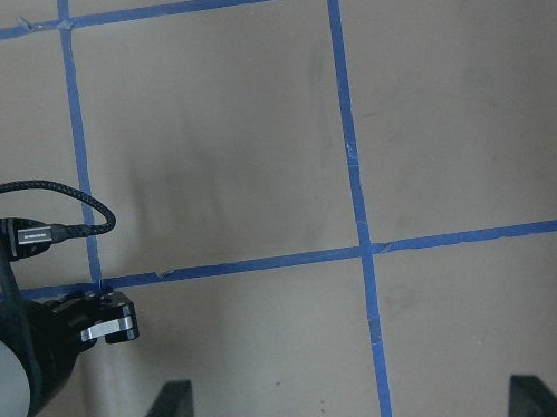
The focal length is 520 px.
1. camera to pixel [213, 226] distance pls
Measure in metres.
around 0.476 metres
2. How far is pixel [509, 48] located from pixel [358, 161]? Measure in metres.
around 0.167 metres
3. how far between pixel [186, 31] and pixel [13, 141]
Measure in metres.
around 0.188 metres
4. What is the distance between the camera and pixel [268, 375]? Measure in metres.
around 0.476 metres
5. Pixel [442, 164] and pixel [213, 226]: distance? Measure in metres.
around 0.214 metres
